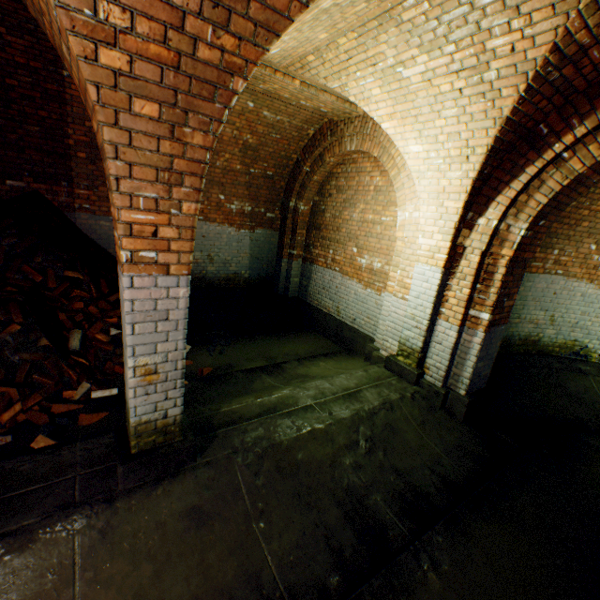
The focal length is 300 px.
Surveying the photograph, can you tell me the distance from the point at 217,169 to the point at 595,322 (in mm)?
8547

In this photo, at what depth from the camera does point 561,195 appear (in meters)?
3.57

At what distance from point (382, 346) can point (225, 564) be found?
3990 mm

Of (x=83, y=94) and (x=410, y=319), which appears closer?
(x=83, y=94)

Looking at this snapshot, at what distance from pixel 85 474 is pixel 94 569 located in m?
0.73

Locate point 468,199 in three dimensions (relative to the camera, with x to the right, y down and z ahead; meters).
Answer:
(2.21, -1.32, 3.93)

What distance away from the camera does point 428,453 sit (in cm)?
380

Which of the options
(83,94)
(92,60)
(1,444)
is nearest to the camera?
(92,60)

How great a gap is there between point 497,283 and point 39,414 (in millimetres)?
5918

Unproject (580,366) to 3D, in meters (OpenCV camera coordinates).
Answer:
(5.81, 1.37, 6.20)

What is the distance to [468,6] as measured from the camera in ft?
8.40

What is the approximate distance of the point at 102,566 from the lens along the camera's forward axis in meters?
2.12

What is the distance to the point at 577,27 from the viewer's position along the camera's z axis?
7.82 ft

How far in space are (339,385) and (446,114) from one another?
3.77 m

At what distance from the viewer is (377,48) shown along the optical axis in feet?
11.0

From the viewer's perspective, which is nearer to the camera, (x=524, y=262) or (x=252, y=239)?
(x=524, y=262)

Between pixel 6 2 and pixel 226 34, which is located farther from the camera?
pixel 6 2

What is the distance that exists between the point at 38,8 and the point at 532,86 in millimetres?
3941

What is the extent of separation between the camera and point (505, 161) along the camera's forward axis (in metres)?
3.71

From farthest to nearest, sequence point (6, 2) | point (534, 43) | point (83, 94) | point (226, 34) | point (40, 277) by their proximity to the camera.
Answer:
1. point (40, 277)
2. point (6, 2)
3. point (534, 43)
4. point (83, 94)
5. point (226, 34)

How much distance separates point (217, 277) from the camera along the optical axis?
7.76m

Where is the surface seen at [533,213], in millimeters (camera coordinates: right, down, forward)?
(2840, -1053, 3643)

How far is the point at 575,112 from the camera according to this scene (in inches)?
125
